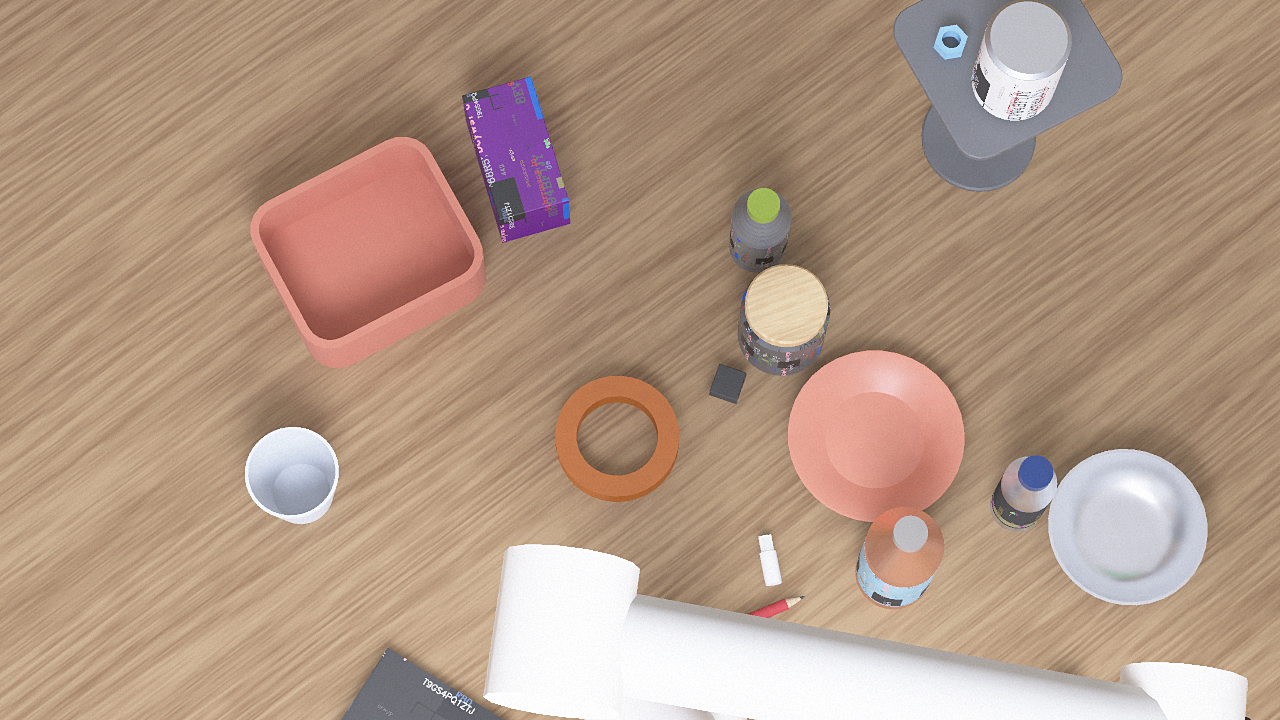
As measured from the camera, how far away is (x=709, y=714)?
2497mm

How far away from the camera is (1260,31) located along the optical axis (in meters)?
2.888

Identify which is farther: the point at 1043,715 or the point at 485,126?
the point at 485,126

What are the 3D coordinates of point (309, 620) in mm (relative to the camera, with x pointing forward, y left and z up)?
(2733, 305, -240)

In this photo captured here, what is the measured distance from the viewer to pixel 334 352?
274.2 cm

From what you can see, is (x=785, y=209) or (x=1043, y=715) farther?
(x=785, y=209)

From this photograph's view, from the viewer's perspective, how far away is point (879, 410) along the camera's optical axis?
2.783 m

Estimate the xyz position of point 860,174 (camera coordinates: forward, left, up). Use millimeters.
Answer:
(2848, -212, 178)

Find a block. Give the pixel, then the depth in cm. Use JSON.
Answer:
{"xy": [727, 383], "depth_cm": 277.7}

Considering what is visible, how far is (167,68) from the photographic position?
2873 mm

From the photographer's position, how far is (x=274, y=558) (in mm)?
2747

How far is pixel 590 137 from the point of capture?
2856 mm

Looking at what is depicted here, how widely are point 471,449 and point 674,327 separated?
0.224 meters

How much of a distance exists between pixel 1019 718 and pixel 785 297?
66.0 cm

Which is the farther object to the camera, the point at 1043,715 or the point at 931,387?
the point at 931,387

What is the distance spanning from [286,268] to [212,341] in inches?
3.88

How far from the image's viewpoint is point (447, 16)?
288.8 centimetres

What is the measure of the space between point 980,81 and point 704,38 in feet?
1.273
